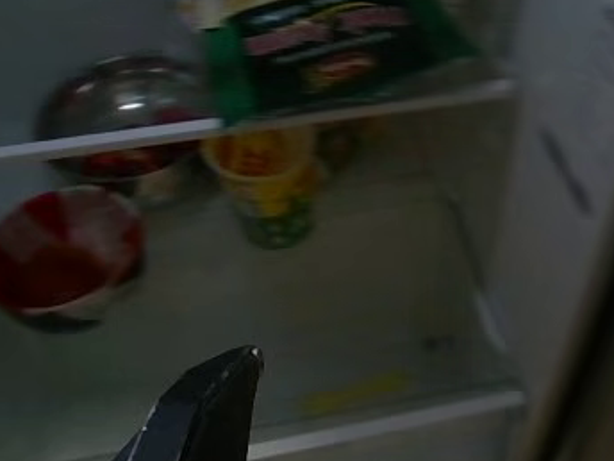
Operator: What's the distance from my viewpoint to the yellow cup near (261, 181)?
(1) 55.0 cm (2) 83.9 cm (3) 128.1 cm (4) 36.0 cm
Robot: 1
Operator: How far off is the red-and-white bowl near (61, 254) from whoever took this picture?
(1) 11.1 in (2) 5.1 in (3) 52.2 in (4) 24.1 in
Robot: 4
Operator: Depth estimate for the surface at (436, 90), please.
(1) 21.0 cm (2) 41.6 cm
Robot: 2
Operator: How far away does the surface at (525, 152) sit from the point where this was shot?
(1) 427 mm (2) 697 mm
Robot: 1
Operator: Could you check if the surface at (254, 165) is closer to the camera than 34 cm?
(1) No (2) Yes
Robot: 1
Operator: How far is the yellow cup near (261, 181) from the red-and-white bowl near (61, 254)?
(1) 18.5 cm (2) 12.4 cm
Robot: 1
